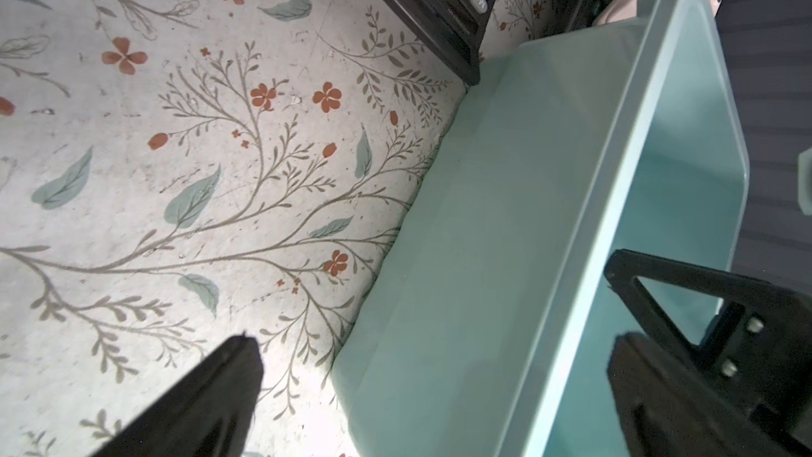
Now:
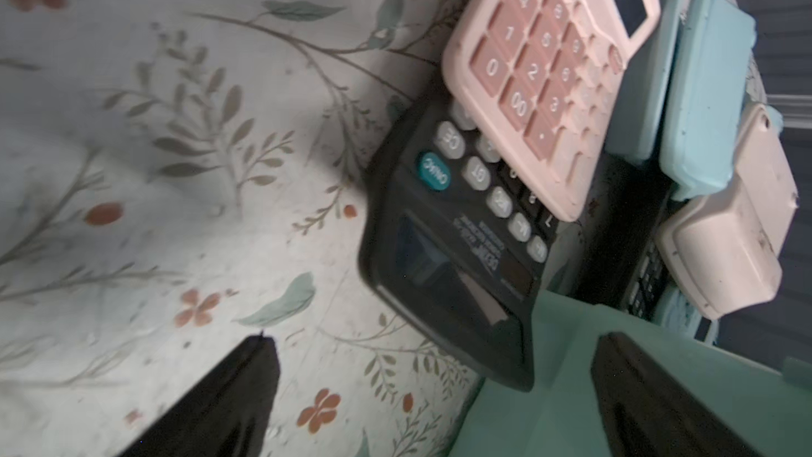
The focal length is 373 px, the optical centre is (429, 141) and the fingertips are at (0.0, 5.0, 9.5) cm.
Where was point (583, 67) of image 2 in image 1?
out of view
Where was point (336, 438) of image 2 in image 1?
[342, 122]
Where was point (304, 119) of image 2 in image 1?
out of view
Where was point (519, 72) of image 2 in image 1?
out of view
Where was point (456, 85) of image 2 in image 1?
out of view
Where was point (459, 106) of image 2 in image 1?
out of view
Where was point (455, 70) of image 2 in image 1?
out of view
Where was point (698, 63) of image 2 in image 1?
out of view
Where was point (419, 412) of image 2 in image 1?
[404, 129]
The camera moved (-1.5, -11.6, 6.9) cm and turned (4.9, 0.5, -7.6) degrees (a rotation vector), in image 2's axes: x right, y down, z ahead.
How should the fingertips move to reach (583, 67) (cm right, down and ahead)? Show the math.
In image 1: out of view, so can't triangulate
Estimated depth ≈ 19.4 cm
Right of the camera ≈ 8.0 cm
Down from the camera ≈ -3.6 cm
Offset = (right, down, depth) - fingertips = (8.0, -3.6, 19.4) - (0.0, 5.0, 9.5) = (8.0, -8.6, 9.9) cm
Between the fingers? no
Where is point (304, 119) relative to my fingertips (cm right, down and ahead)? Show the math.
In image 1: out of view, so can't triangulate
Estimated depth ≈ 13.5 cm
Right of the camera = (x - centre x) * depth / focal length = (304 - 429) * 13.5 / 373 = -4.5 cm
Down from the camera = (y - centre y) * depth / focal length = (119 - 141) * 13.5 / 373 = -0.8 cm
Offset = (right, down, depth) - fingertips = (-4.5, -0.8, 13.5) - (0.0, 5.0, 9.5) = (-4.5, -5.8, 4.0) cm
Between the fingers? no
